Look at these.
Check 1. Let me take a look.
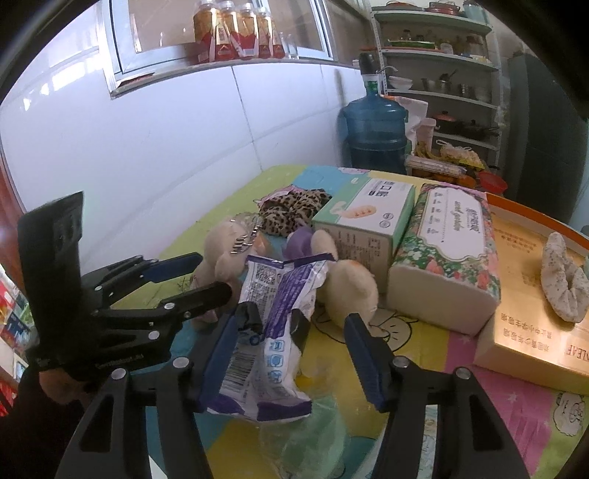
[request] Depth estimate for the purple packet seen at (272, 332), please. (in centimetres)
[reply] 11.4
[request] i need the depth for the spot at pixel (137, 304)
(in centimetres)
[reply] 24.2
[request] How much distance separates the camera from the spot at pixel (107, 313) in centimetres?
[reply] 10.8
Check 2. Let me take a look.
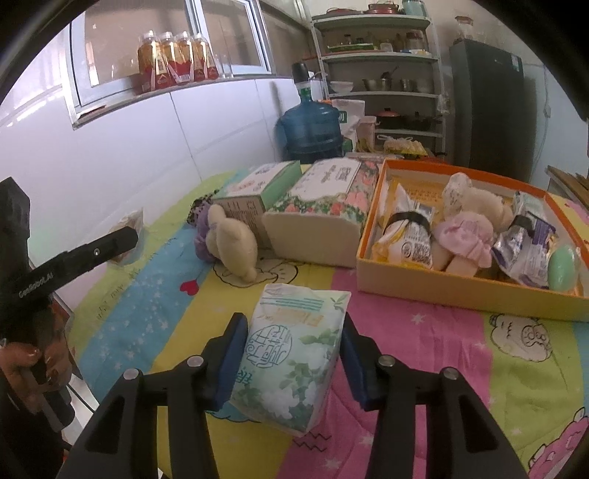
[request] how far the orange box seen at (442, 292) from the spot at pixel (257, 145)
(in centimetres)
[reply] 81.6
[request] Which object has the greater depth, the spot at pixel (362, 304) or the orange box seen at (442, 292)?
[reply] spot at pixel (362, 304)
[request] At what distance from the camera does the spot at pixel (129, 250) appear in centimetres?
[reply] 14.7
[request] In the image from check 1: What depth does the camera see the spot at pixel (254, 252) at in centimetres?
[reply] 17.0
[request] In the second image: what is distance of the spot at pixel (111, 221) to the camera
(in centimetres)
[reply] 32.5
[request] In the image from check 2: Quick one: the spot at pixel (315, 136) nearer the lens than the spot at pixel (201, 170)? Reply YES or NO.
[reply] NO
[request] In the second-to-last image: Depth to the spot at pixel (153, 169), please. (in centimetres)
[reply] 28.9
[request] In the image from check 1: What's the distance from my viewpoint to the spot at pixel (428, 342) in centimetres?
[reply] 14.1
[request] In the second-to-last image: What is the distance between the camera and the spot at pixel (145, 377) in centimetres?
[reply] 6.4
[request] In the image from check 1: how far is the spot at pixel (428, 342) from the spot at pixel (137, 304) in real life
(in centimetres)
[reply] 32.3
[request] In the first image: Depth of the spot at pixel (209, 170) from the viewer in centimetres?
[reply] 38.2
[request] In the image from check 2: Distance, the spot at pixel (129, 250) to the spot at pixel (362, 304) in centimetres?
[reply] 18.9
